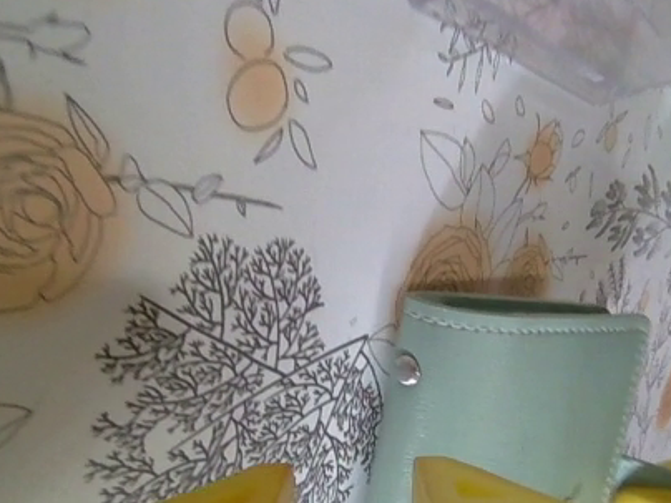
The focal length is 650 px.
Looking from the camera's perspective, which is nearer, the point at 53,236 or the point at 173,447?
the point at 53,236

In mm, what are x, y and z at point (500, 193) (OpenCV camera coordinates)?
(44, -15, 170)

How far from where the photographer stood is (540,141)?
18.0cm

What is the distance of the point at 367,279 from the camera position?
0.137 meters

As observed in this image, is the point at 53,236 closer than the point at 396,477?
Yes

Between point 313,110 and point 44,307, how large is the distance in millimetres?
56

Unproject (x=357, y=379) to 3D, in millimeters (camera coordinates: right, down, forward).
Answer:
(5, 28, 143)

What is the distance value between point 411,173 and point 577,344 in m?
0.058

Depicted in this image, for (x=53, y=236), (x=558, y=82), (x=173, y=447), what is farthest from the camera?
(x=558, y=82)

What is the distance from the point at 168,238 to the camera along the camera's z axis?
100 mm

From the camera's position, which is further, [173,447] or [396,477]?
[396,477]

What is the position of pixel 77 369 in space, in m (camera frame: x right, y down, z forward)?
(-0.037, 0.017, 0.093)

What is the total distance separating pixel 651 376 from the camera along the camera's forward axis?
1.046 ft

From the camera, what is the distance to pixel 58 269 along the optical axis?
0.289 feet

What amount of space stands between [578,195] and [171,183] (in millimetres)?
150

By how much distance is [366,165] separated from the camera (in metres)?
0.129

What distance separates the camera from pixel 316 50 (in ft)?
0.371

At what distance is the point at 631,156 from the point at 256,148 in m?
0.175

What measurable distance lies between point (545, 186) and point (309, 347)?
0.318 feet

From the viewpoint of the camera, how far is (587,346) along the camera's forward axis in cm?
15.4

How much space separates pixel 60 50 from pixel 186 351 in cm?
5.0

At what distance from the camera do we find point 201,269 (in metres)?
0.106

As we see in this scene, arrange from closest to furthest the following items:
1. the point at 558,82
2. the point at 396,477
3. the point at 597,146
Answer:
1. the point at 396,477
2. the point at 558,82
3. the point at 597,146
